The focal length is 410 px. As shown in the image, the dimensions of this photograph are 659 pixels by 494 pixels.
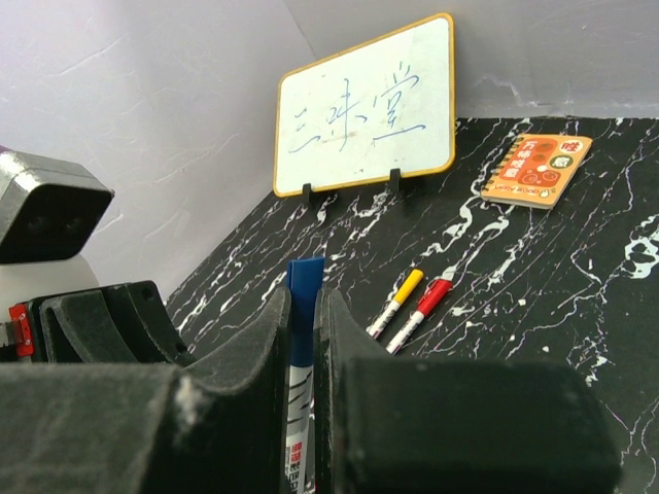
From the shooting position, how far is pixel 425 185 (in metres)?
0.53

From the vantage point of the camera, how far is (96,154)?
59.0cm

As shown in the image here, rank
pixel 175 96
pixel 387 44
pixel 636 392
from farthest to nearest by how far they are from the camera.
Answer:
pixel 175 96 → pixel 387 44 → pixel 636 392

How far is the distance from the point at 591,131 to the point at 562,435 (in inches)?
20.40

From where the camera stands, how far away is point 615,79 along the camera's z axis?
0.43 metres

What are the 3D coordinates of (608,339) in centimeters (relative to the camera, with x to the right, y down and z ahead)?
(20.6, 6.6, 29.8)

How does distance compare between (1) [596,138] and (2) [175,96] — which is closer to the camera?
(1) [596,138]

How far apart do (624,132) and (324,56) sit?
508mm

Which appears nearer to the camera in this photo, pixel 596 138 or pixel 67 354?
pixel 67 354

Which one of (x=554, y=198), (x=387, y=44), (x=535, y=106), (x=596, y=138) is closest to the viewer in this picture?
(x=554, y=198)

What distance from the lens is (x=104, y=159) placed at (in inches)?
23.54

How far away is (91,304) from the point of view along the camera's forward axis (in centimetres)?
16.3

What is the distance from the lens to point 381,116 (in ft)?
1.81

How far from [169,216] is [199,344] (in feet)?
0.80

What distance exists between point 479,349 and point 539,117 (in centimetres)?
33.1

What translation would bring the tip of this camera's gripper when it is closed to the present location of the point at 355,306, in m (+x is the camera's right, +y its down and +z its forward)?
(0.036, 0.044, 0.298)

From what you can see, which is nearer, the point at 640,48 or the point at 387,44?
the point at 640,48

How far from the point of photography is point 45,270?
17.4 centimetres

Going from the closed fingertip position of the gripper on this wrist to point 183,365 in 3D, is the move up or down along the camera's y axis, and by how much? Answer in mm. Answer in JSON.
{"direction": "down", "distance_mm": 36}

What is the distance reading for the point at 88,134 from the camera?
57.8 centimetres

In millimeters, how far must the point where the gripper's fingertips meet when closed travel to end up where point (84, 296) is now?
92

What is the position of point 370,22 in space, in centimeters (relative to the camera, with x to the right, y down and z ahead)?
(6.1, -34.9, 61.4)

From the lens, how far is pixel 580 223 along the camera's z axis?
0.37 meters

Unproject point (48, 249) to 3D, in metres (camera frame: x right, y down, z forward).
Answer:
(-0.121, -0.001, 0.173)

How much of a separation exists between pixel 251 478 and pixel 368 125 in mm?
549

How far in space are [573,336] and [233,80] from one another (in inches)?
24.44

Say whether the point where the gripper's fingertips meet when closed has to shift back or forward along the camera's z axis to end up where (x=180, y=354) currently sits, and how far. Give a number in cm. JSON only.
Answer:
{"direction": "forward", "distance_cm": 4.0}
